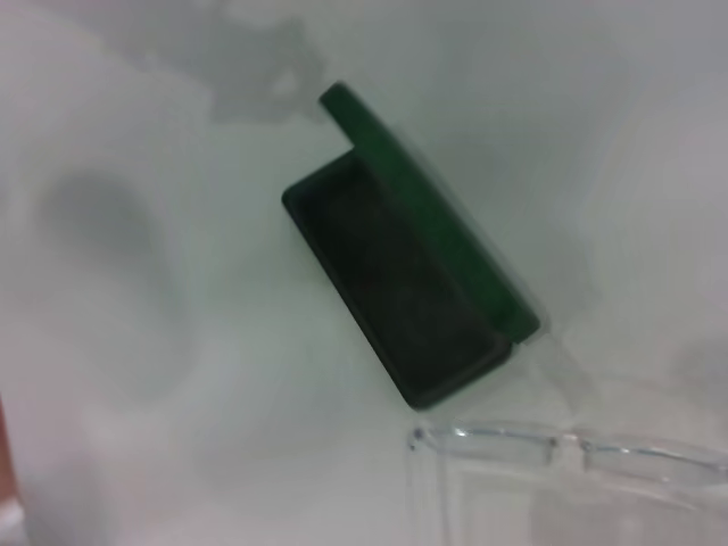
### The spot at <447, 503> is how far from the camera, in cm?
34.5 cm

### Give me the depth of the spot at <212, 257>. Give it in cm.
43.2 cm

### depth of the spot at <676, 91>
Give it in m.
0.414 m

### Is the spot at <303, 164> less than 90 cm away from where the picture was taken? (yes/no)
Yes

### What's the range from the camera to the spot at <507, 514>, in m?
0.338 m

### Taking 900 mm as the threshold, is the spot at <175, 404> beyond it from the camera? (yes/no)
No

